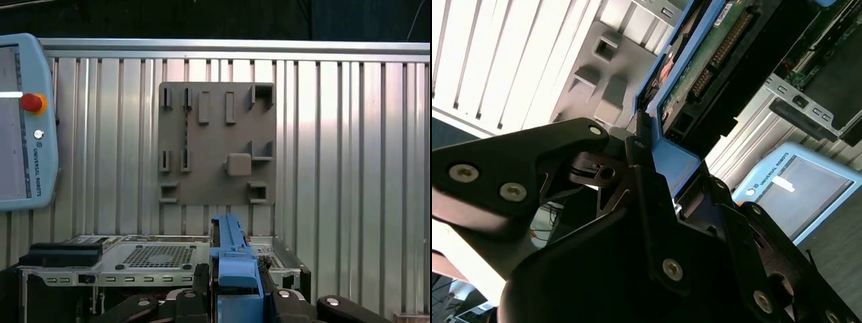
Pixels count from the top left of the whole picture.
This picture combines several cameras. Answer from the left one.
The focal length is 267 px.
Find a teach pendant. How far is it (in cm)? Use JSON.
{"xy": [19, 121], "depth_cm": 44.3}
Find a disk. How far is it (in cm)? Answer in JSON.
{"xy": [231, 246], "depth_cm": 17.5}
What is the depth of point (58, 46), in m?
0.48
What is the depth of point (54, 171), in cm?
43.9
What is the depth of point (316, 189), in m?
0.47
